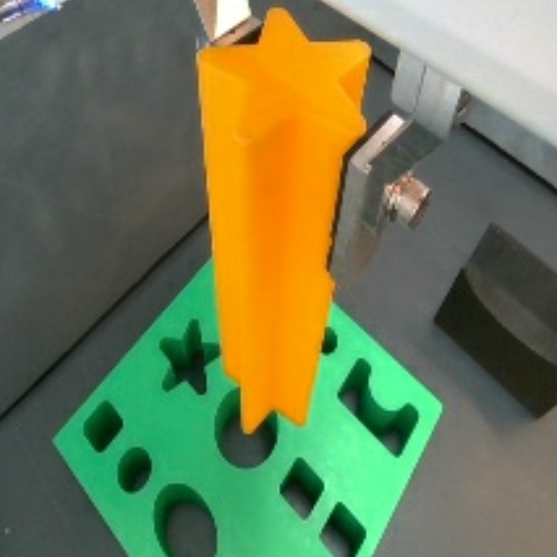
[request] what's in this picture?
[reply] a gripper is holding a tall orange star-shaped block above a green board with different shaped holes, with a black block lying off to the right on a dark surface.
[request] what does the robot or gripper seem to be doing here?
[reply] it seems to be fitting a star-shaped block into a shape-sorting board.
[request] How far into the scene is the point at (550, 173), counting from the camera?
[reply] 53.5cm.
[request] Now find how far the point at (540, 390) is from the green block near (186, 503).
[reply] 33.1cm.
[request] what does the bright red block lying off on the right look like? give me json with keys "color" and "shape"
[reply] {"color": "black, not bright red", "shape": "block with a curved scoop in one side"}
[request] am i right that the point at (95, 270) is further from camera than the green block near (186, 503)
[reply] Yes.
